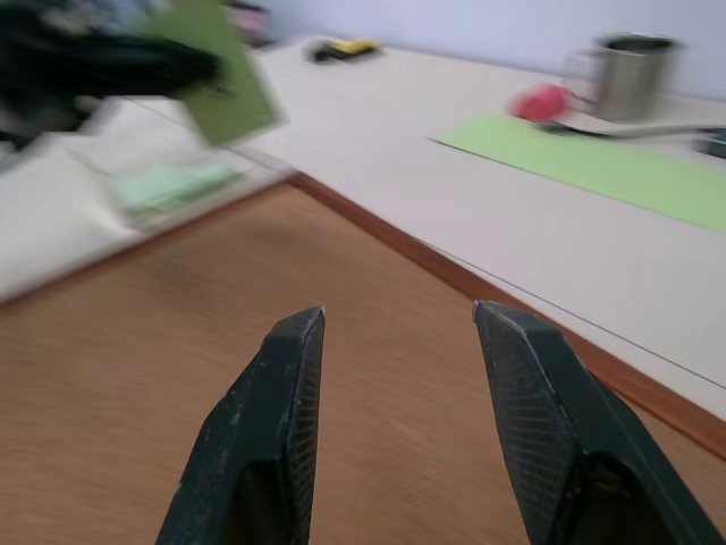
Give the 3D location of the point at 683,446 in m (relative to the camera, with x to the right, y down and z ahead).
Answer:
(0.140, 0.073, 0.189)

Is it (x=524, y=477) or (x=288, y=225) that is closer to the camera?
(x=524, y=477)

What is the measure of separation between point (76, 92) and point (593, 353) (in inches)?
12.46

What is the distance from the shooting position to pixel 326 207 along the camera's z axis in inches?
14.36

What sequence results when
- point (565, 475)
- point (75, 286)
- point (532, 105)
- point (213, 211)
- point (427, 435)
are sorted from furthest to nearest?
1. point (532, 105)
2. point (213, 211)
3. point (75, 286)
4. point (427, 435)
5. point (565, 475)

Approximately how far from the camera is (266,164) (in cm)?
44.5

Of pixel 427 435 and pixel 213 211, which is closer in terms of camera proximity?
pixel 427 435

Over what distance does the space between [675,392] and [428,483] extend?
0.430 feet

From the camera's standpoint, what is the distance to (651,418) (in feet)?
0.661

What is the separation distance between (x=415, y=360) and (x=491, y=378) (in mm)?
143

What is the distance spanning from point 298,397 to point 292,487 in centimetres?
1.2

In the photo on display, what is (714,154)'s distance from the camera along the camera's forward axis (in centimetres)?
39.3

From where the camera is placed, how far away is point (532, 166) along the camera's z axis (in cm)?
40.4

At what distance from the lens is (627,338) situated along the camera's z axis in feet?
0.797

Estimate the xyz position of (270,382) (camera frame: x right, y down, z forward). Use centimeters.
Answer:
(-1.3, 1.7, 6.9)

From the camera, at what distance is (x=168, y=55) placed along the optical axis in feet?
0.824

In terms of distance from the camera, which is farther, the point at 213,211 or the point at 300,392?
the point at 213,211

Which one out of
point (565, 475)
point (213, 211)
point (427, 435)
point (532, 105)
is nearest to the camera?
point (565, 475)

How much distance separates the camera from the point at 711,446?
0.615 ft

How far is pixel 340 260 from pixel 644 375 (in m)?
0.187

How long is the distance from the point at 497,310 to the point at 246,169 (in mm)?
394

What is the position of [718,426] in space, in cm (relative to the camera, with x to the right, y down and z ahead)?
(15.9, 6.6, 19.4)

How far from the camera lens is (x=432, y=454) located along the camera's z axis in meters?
0.190
